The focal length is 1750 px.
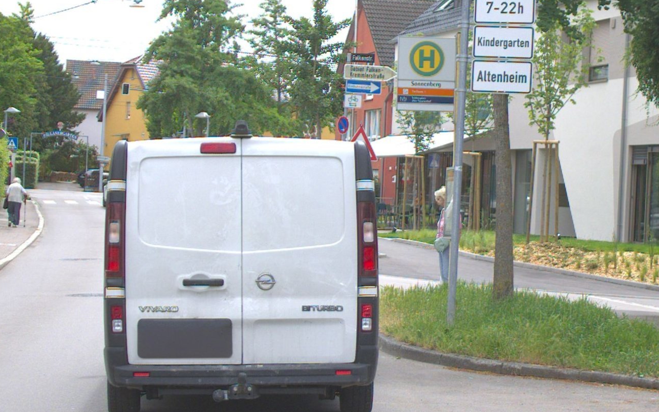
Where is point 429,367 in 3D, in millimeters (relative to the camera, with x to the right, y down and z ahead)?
(919, 1471, 16095)

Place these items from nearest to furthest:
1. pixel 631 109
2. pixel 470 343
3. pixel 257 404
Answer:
pixel 257 404 < pixel 470 343 < pixel 631 109

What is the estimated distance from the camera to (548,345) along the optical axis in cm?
1555

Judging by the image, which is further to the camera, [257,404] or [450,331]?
[450,331]

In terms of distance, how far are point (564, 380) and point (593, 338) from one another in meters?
1.05

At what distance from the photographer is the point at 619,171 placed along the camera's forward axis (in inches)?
1908

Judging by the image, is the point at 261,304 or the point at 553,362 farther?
the point at 553,362

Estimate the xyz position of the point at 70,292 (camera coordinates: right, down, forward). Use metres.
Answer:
(-4.04, 1.34, 27.37)

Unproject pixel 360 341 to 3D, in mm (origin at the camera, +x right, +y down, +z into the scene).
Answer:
(196, 859, 11195)

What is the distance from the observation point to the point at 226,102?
3109 inches

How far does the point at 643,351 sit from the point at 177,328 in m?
5.65

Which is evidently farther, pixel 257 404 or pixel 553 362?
pixel 553 362

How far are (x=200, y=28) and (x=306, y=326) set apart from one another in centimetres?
6940

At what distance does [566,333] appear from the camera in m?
15.8

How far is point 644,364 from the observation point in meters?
15.0

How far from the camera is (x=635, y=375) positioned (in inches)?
585

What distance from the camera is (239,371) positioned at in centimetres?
1114

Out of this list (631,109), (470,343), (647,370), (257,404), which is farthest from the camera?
(631,109)

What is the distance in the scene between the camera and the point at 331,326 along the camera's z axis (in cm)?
1114

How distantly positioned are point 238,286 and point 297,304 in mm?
397

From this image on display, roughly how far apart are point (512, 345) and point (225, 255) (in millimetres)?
5218

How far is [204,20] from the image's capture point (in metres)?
79.9

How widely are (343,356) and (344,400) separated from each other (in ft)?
2.24
